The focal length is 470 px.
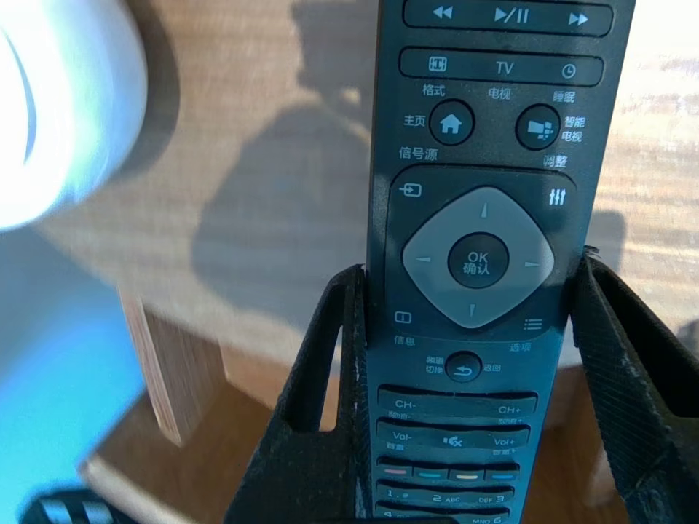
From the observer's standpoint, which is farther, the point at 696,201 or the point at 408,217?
the point at 696,201

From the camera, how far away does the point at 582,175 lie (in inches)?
3.64

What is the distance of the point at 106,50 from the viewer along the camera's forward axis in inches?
5.19

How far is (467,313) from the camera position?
0.103 metres

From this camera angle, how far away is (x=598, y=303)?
0.291 feet

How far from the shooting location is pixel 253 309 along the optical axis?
8.31 inches

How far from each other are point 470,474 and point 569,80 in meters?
0.097

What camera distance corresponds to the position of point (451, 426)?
11.5cm

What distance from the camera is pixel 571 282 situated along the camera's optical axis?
0.101 metres

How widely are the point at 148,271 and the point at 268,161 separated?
0.270 feet

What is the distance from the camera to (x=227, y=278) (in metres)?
0.206

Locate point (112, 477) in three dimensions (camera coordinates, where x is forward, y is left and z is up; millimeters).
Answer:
(280, 138, -127)

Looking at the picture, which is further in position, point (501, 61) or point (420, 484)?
point (420, 484)

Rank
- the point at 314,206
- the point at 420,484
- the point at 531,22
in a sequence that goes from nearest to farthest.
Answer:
the point at 531,22
the point at 420,484
the point at 314,206

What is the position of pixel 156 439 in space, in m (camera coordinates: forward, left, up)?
(0.306, 0.124, -0.115)

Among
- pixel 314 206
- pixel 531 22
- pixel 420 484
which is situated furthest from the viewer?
pixel 314 206

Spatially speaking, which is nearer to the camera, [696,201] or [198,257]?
[696,201]

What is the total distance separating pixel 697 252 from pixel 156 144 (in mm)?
199

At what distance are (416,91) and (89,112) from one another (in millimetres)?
92

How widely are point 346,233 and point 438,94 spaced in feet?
0.306

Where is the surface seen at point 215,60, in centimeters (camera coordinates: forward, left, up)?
(16.4, 4.6, 7.0)

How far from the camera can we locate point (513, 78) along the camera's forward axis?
8.8cm

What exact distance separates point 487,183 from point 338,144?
8.2cm
